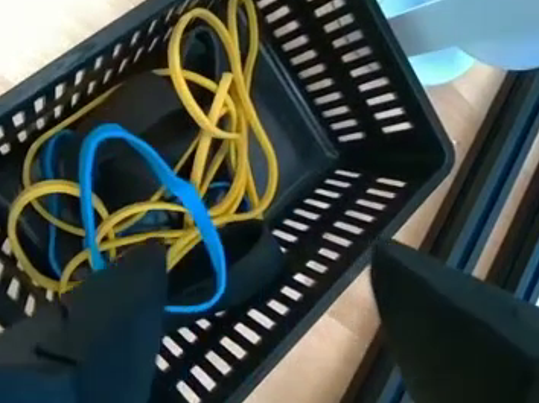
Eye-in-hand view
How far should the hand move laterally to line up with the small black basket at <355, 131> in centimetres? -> To be in line with the small black basket at <355, 131>, the fingertips should slide 4.4 cm to the right.
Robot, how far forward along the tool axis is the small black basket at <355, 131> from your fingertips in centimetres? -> The forward offset of the small black basket at <355, 131> from the gripper's fingertips along the approach axis is 11.2 cm.
